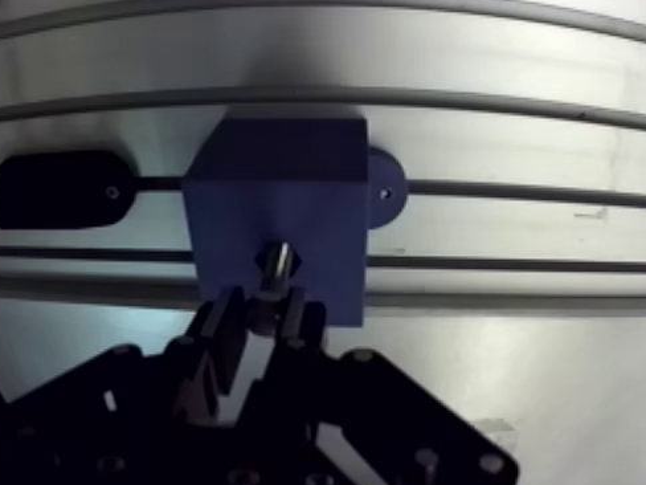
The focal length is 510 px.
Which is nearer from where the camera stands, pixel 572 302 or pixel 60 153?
pixel 60 153

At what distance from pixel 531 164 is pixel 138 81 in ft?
0.696

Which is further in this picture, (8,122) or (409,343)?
(409,343)

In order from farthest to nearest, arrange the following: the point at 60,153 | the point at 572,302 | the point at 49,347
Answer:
the point at 49,347
the point at 572,302
the point at 60,153

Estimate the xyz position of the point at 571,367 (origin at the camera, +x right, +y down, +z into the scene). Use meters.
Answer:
(0.178, 0.090, 0.326)

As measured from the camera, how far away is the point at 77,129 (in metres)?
0.258

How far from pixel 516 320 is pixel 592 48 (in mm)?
172

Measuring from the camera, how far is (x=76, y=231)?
11.67 inches

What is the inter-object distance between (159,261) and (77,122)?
0.331 ft

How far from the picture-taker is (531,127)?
9.57 inches

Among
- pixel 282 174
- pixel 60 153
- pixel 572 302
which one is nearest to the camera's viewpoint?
pixel 282 174

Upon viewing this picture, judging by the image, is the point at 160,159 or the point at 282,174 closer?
the point at 282,174

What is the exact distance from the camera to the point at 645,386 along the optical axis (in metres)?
0.337

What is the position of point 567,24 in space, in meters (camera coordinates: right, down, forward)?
(0.120, -0.110, 0.215)

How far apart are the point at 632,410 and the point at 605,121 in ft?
0.855

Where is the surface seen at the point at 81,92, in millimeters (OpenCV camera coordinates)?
(-132, -82, 244)

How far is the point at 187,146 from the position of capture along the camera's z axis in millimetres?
262

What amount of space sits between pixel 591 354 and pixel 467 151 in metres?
0.183

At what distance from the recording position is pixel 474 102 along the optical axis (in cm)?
24.4

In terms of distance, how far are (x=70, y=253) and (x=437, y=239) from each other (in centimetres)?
23.6

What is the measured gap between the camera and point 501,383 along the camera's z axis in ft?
1.109

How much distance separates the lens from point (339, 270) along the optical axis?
0.215m

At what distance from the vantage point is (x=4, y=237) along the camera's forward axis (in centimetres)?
30.2
